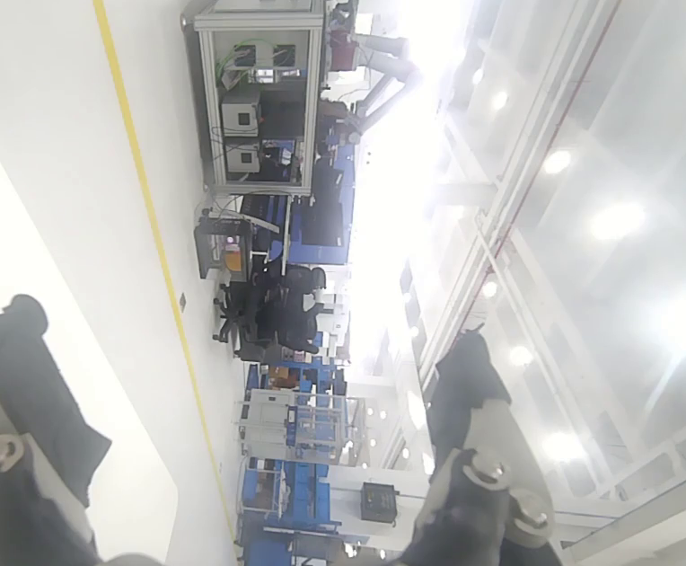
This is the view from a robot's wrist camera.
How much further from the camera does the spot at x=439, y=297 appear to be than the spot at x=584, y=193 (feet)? 6.3 ft
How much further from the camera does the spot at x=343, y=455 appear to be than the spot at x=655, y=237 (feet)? 4.7 ft
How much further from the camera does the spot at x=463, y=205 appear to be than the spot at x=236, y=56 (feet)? 14.4 ft
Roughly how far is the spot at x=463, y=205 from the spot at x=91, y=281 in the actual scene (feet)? 21.5 ft
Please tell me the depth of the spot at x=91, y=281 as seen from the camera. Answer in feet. 5.1 ft
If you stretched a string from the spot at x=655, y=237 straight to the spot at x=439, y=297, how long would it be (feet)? 10.6 ft
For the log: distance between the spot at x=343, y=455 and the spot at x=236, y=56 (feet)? 19.1 ft
